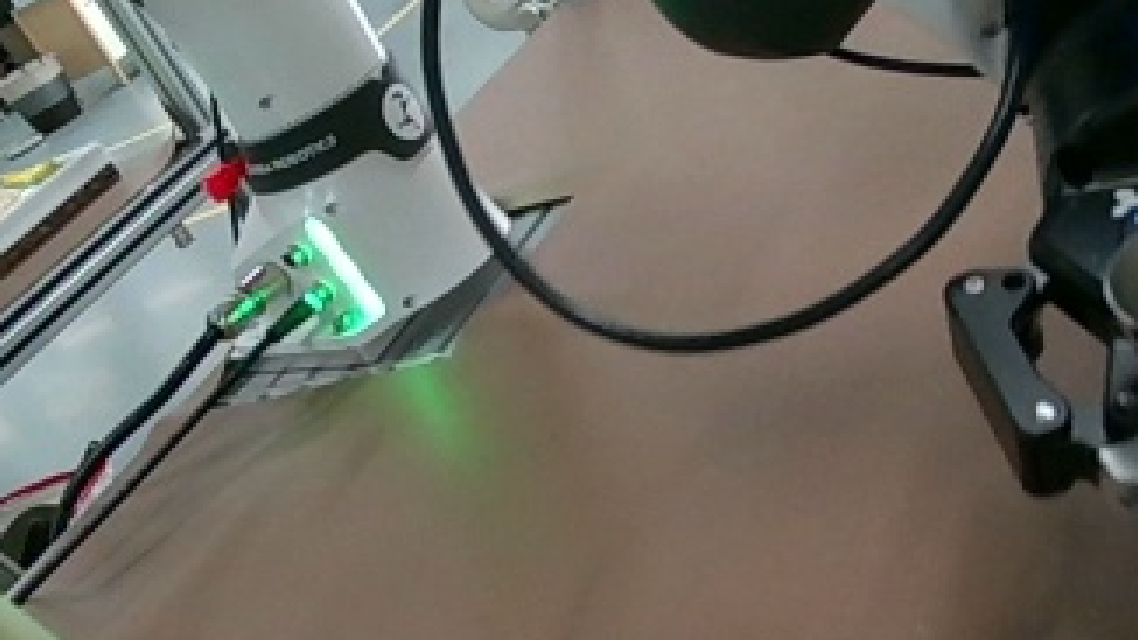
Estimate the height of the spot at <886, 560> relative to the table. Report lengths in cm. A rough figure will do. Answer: 0
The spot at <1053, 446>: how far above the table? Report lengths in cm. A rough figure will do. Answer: 12
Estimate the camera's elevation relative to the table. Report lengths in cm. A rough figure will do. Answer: 32
